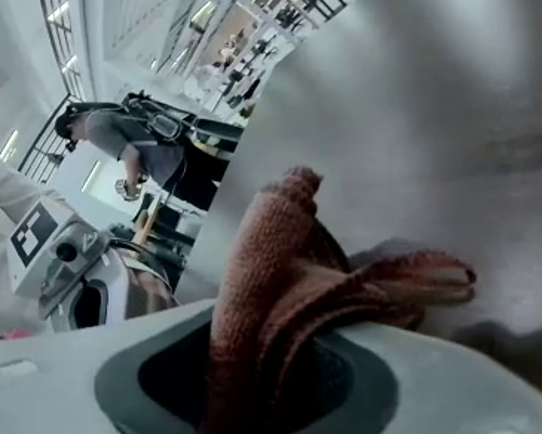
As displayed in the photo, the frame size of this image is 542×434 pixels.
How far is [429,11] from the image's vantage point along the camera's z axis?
14.5 centimetres

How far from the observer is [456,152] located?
0.108 meters

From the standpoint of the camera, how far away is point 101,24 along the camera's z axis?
1.765 meters

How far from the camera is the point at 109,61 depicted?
8.137ft

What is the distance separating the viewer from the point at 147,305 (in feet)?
0.561

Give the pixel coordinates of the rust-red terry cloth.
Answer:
(271, 250)

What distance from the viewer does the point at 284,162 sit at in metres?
0.255
